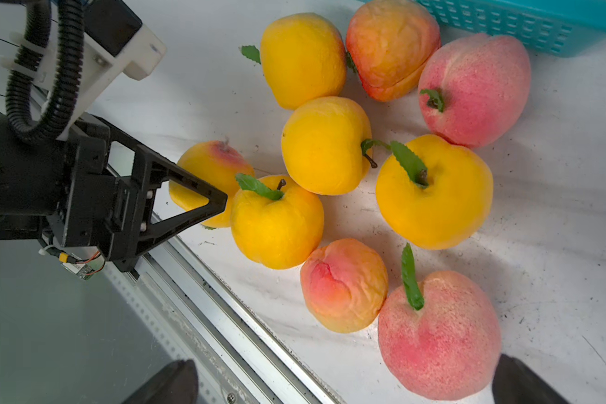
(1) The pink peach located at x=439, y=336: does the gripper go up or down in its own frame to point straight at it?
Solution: down
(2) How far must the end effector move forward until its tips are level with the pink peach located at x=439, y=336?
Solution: ~0.070 m
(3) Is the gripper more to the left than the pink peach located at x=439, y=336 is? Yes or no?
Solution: yes
